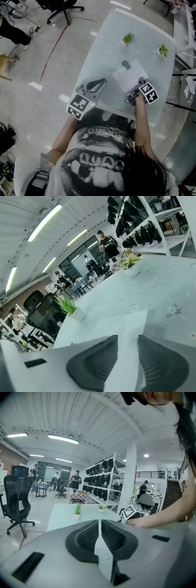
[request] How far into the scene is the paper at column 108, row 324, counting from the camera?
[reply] 7.9 in or so.
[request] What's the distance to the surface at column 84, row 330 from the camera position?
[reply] Maybe 10.5 in.
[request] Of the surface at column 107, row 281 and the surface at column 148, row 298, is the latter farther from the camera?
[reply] Nope.
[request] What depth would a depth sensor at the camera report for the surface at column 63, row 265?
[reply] Maybe 216.2 in.
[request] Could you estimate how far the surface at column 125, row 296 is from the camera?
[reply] Roughly 9.4 in.
